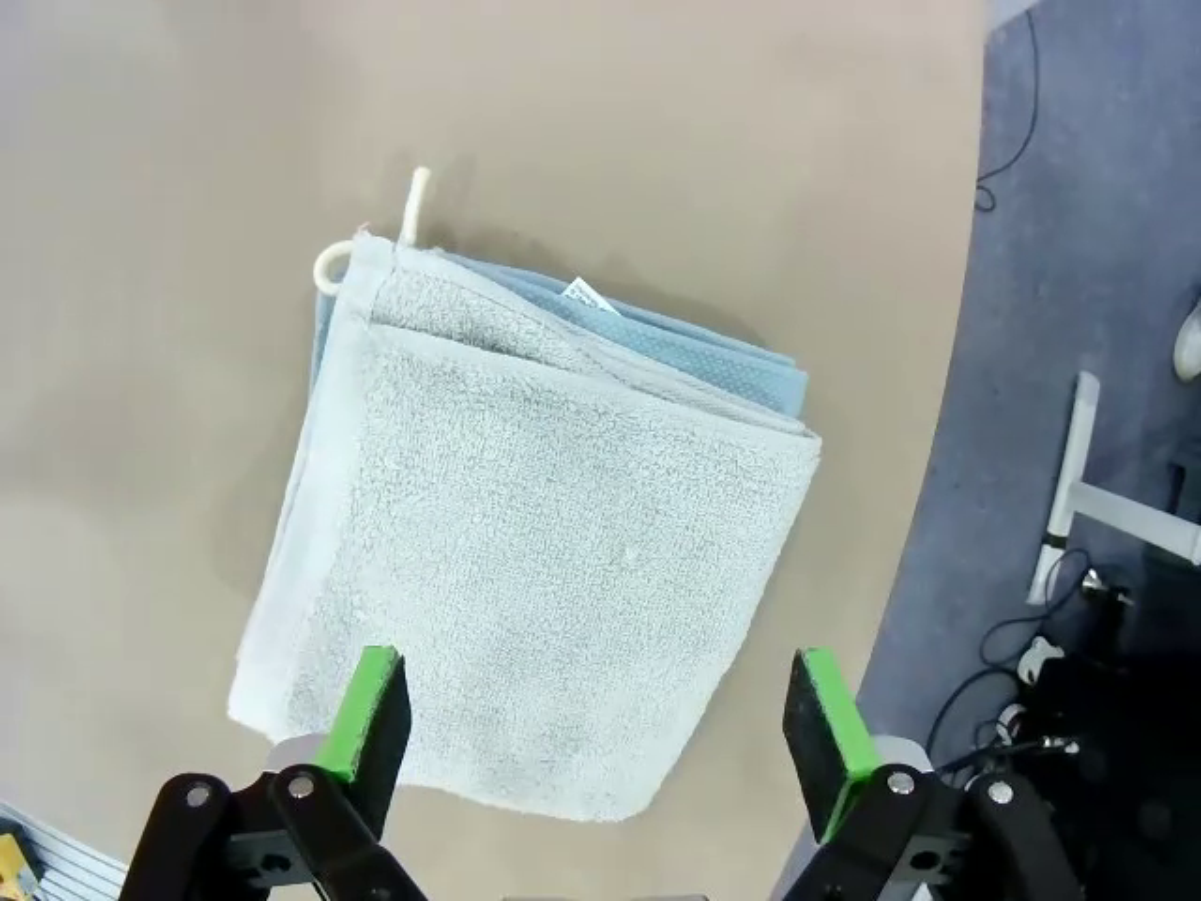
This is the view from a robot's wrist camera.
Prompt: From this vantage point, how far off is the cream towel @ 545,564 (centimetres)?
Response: 23.5 centimetres

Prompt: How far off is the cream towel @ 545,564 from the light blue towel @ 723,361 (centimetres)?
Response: 9.3 centimetres

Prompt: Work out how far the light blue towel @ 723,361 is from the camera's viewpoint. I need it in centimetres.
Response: 22.9 centimetres

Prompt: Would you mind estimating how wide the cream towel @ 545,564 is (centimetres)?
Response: 17.5 centimetres

